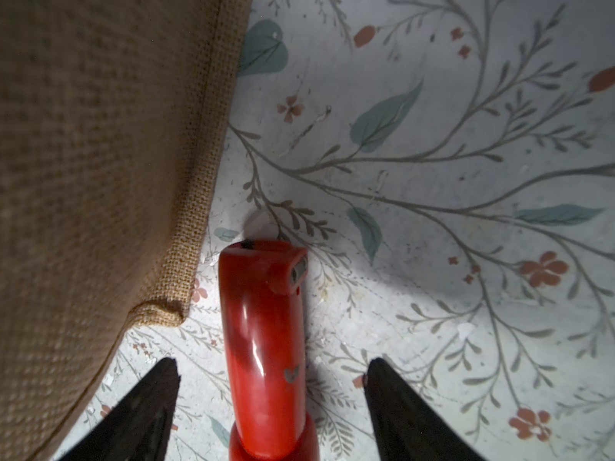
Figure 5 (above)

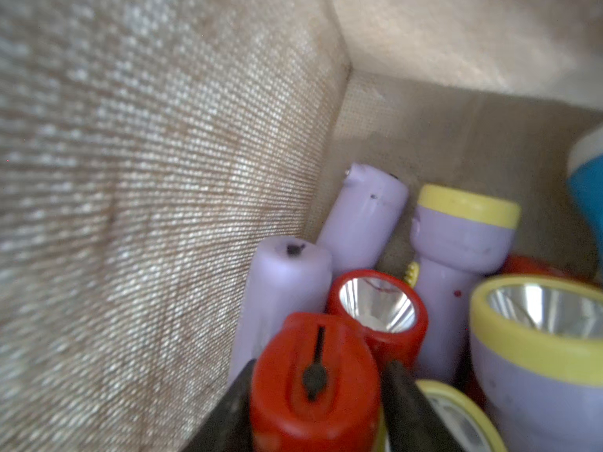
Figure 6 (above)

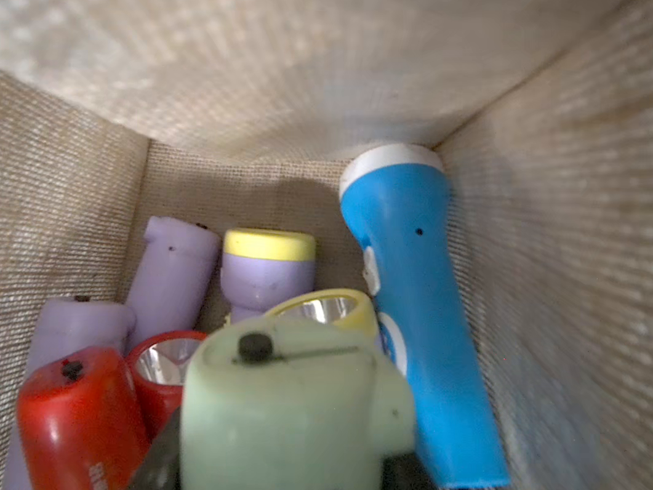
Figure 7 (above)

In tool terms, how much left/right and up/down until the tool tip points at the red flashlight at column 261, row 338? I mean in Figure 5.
0.6 cm to the left and 0.7 cm up should do it.
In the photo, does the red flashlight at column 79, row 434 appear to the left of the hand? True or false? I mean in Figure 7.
True
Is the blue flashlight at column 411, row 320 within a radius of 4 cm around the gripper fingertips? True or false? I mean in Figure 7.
False
